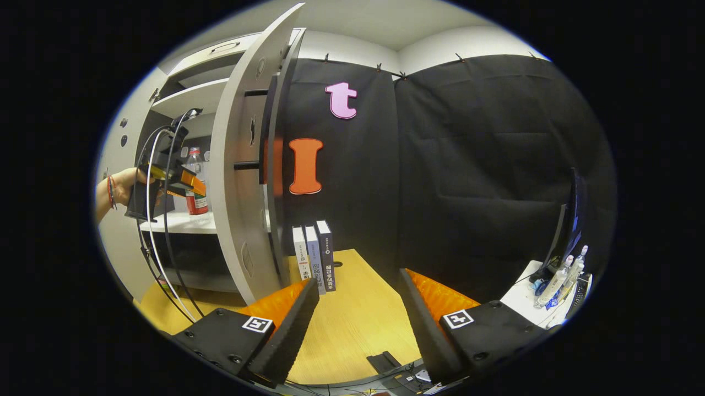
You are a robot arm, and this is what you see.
depth of the spot at pixel <502, 177> - 59.3 cm
the spot at pixel <477, 149> to the spot at pixel <488, 275> dist - 74.4 cm
the spot at pixel <488, 275> depth estimate - 63.0 cm
